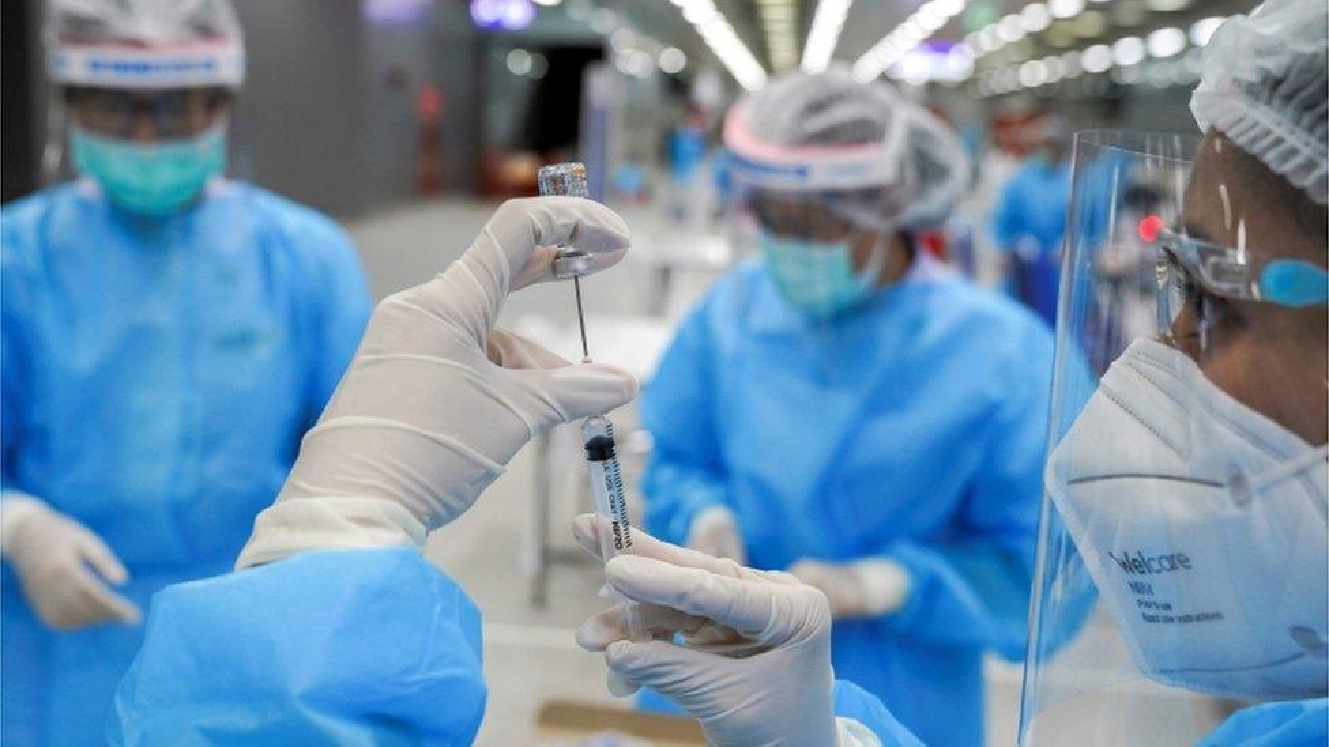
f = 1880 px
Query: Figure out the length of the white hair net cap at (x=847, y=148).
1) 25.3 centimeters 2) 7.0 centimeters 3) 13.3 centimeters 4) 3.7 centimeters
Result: 1
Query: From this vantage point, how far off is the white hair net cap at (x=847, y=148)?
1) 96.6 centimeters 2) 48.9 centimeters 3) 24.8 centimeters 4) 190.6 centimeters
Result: 4
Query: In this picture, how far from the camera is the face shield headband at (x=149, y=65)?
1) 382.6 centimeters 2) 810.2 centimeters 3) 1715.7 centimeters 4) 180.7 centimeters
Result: 4
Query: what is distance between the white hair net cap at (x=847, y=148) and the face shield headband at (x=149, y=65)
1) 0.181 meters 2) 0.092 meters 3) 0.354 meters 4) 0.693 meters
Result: 4
